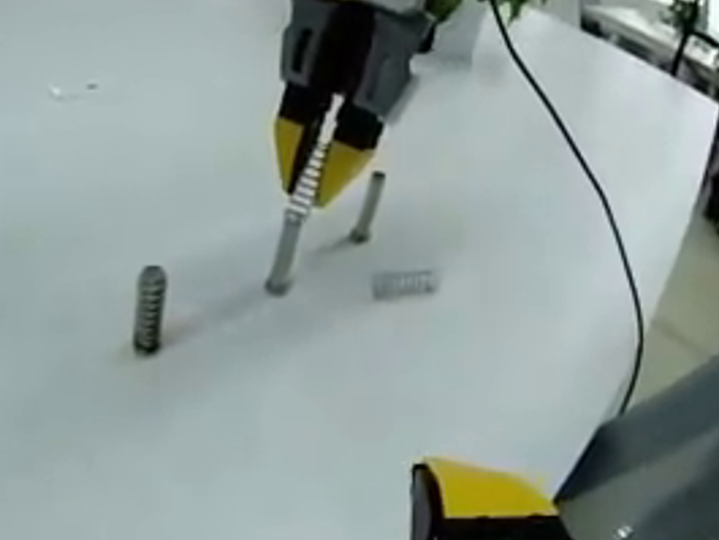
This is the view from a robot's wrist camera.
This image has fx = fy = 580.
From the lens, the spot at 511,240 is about 52.5 centimeters away.
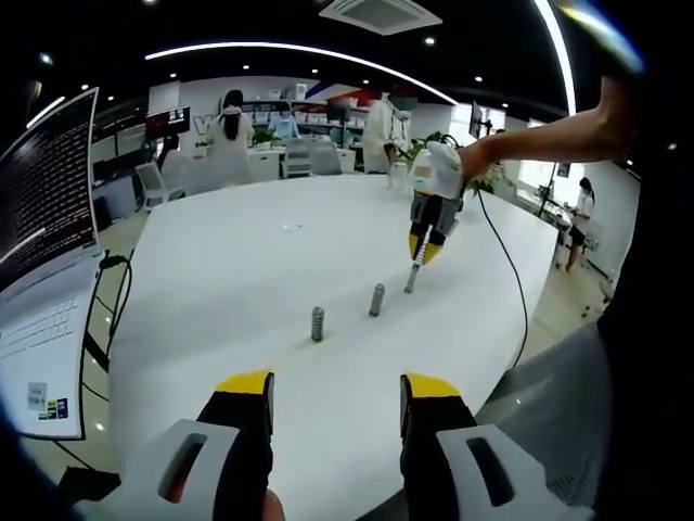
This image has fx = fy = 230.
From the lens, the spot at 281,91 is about 420.8 centimeters away.
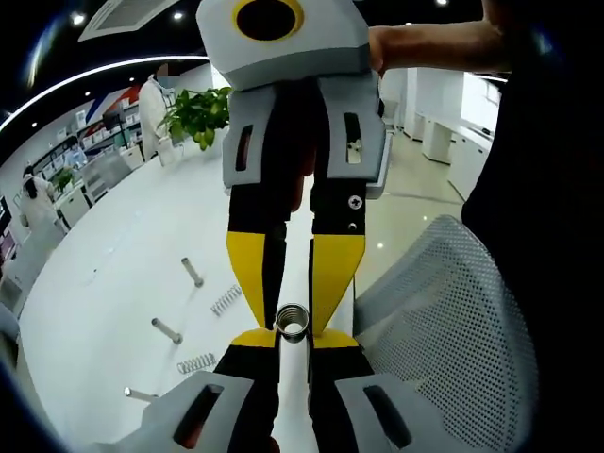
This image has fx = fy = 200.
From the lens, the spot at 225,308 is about 25.8 centimeters away.
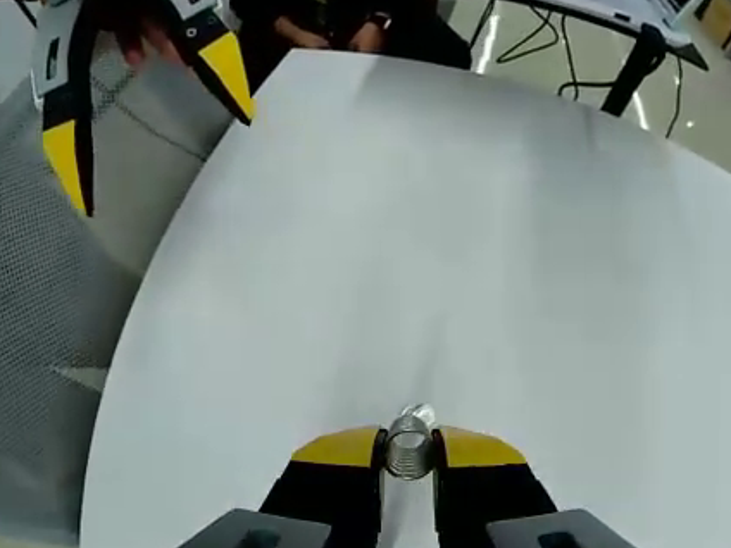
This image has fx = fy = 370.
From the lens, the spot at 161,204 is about 29.8 centimeters away.
